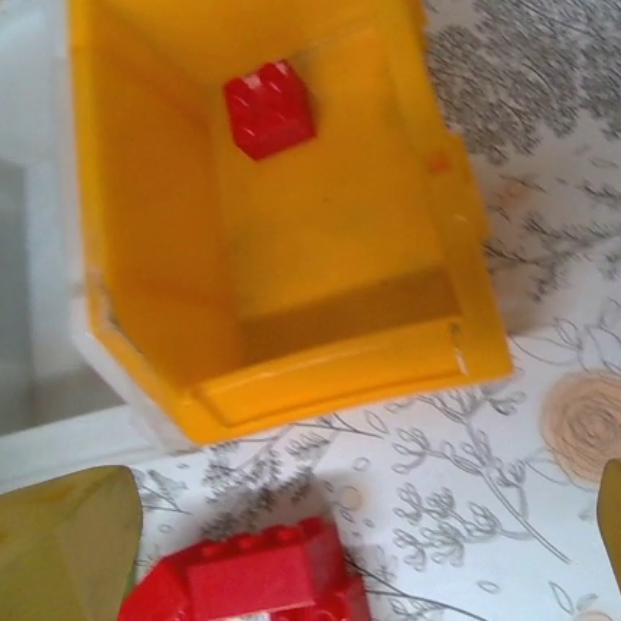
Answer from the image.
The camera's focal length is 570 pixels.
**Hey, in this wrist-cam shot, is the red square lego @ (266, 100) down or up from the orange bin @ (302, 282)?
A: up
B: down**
A: up

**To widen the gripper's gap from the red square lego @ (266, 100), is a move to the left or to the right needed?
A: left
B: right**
B: right

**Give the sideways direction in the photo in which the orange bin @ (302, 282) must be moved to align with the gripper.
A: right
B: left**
A: right

